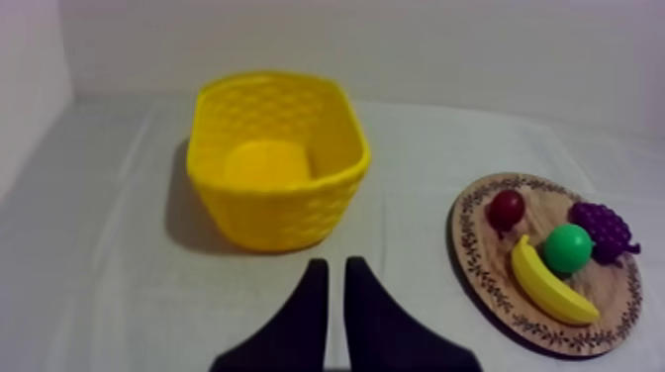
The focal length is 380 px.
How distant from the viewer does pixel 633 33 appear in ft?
2.031

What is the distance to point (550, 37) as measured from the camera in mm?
638

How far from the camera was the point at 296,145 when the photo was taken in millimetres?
574

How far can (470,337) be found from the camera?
0.375m

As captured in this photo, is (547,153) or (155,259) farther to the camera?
(547,153)

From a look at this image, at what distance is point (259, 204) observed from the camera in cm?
35.7

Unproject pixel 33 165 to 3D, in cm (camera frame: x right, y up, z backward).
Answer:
(-49.2, 3.9, -48.7)

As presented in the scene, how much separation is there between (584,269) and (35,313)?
0.715m

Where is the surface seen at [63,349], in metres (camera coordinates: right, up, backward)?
(-0.279, -0.167, -0.299)

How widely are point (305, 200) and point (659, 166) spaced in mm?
946

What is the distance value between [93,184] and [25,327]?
0.784ft

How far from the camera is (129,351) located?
0.317 metres

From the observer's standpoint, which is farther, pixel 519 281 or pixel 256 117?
pixel 256 117

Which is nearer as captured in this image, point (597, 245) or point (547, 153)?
point (597, 245)

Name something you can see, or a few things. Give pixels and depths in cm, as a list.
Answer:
- pear (567, 247): 41.7 cm
- basket (276, 213): 36.9 cm

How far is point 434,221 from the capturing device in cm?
50.5

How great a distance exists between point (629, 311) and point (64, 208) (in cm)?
80.0

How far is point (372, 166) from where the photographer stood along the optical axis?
576mm
